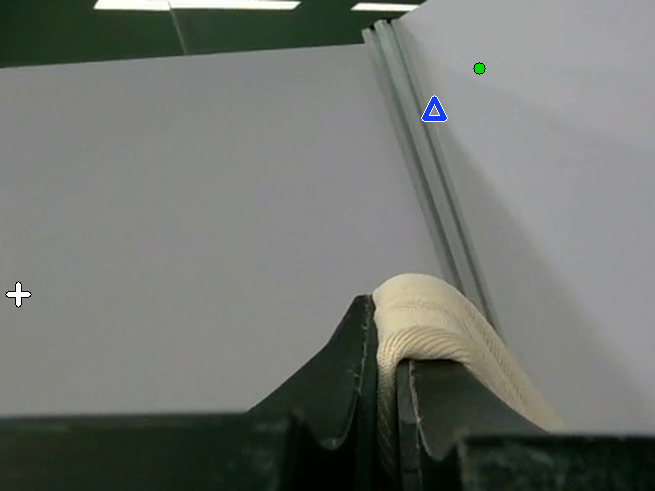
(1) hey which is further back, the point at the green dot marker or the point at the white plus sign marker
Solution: The point at the green dot marker.
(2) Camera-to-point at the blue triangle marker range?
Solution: 64 cm.
